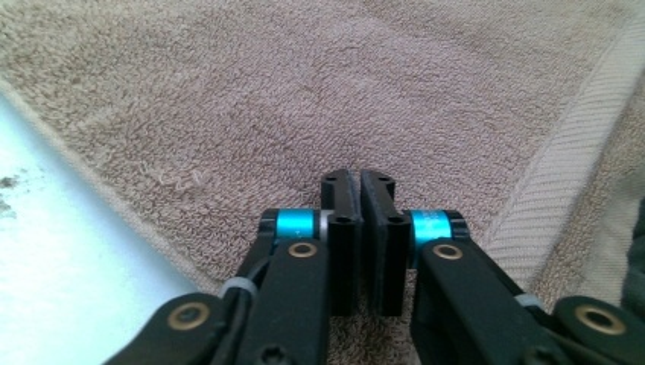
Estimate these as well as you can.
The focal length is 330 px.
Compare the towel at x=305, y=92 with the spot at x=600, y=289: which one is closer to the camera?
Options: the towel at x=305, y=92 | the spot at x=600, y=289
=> the spot at x=600, y=289
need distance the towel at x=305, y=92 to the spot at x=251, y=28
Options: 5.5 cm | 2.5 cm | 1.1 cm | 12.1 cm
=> 5.5 cm
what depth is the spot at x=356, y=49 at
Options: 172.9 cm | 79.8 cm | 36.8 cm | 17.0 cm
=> 17.0 cm
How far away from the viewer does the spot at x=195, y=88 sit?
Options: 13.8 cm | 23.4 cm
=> 13.8 cm
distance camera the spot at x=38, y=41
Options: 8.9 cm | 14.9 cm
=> 14.9 cm
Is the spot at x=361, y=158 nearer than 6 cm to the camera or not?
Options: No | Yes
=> No
